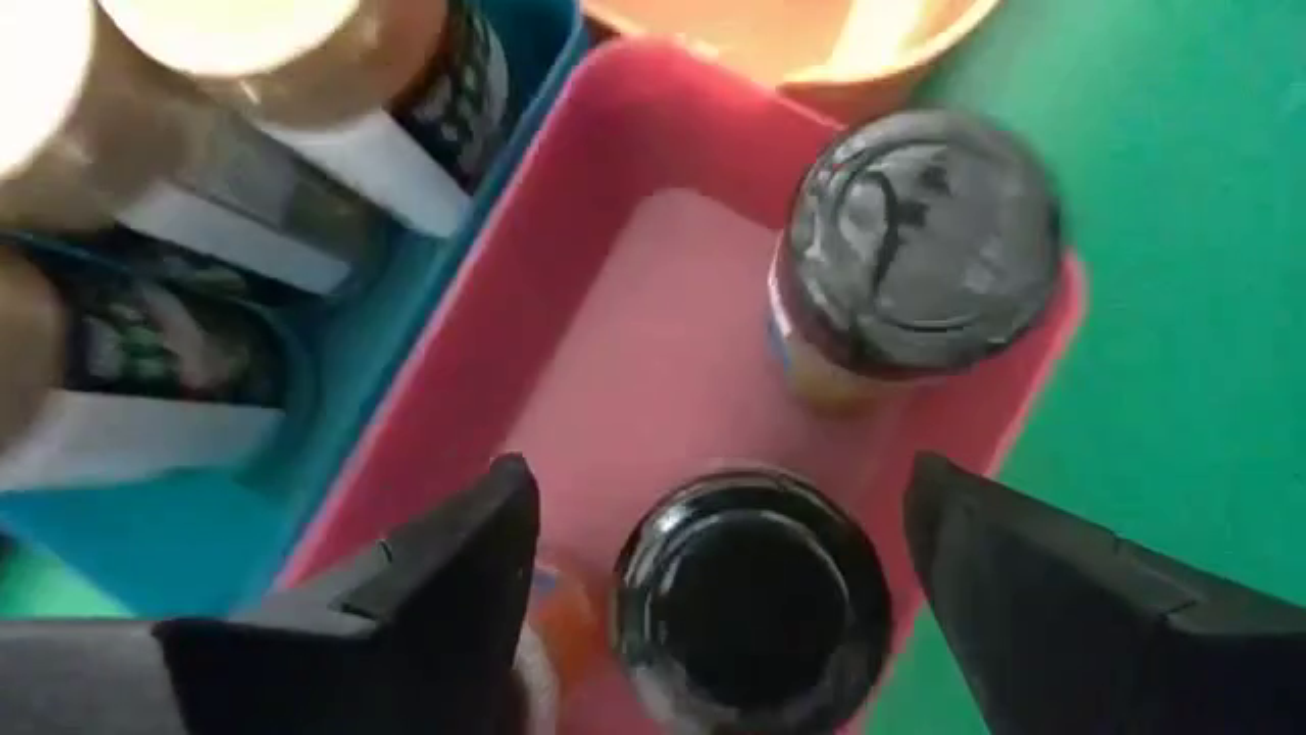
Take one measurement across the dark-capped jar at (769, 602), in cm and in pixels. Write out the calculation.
Real size ≈ 4.3 cm
Edge pixels: (611, 602), (890, 602)
Apparent size = 890 − 611 = 279 px
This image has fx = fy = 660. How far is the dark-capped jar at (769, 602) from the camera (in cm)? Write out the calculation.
Depth = focal length × real size ÷ apparent size = 660 × 4.3 ÷ 279 = 10.2 cm
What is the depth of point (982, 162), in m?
0.104
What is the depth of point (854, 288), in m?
0.104
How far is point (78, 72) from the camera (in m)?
0.116
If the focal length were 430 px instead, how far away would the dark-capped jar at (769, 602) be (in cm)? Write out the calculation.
Depth = focal length × real size ÷ apparent size = 430 × 4.3 ÷ 279 = 6.6 cm
